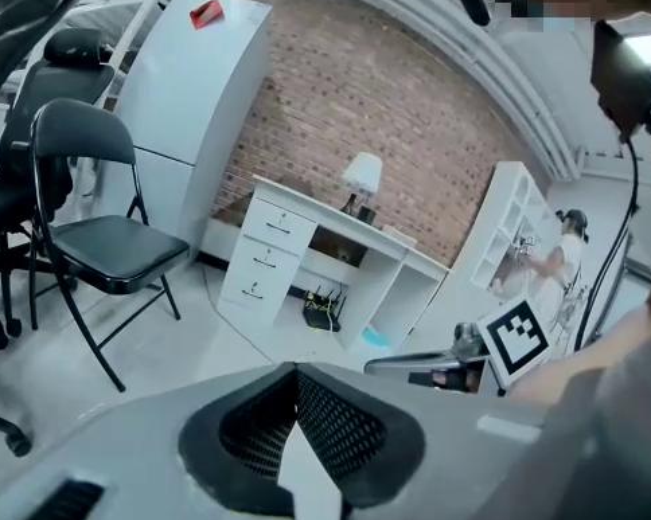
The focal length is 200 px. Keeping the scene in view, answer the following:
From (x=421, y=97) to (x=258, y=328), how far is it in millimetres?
2083

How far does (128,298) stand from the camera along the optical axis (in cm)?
69.0

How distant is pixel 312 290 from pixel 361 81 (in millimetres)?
1663

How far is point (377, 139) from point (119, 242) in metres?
1.648

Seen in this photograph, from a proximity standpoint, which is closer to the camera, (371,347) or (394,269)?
(394,269)

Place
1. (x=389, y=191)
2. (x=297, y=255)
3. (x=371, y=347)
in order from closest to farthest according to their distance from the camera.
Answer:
(x=297, y=255) → (x=371, y=347) → (x=389, y=191)

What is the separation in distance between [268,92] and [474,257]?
209.7 centimetres

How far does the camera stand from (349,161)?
1.419m

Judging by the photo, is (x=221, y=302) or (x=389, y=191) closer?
(x=221, y=302)

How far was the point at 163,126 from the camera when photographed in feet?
1.982

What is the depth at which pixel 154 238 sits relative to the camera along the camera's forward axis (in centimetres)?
55.3

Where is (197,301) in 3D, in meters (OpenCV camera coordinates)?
(-0.705, 0.234, 0.966)

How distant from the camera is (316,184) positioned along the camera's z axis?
142.8cm

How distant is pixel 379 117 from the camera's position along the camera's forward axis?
134.8cm

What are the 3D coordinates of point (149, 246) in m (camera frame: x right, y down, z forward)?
(-0.548, -0.046, 0.494)

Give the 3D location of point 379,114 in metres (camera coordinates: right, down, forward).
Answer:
(0.437, -1.084, 1.341)

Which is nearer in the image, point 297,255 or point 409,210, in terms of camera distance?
point 297,255

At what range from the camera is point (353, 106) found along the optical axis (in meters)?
1.287

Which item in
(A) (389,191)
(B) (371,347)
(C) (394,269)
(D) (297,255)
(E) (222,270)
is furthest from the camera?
(A) (389,191)

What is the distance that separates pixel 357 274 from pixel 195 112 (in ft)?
4.569

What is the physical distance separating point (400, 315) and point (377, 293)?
343mm

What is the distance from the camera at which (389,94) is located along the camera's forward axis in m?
1.300

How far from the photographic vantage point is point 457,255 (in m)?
1.852
